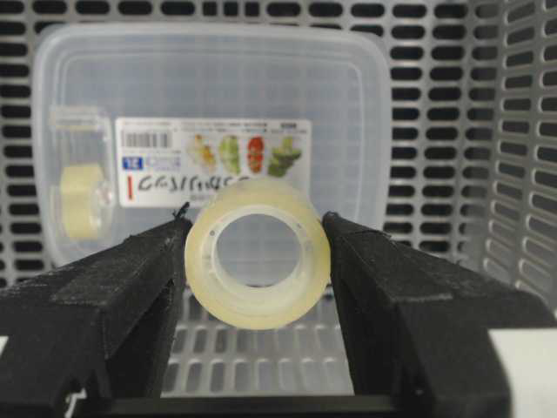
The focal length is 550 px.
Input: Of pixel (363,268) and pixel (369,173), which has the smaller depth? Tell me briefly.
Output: Pixel (363,268) is closest.
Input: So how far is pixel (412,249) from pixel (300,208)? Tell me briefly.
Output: About 3.3 centimeters apart.
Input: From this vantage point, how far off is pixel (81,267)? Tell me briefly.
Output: The camera is 11.6 centimeters from pixel (81,267).
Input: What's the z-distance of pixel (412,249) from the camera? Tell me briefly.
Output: Approximately 12.5 centimeters.
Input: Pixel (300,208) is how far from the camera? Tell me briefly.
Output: The depth is 14.6 centimeters.
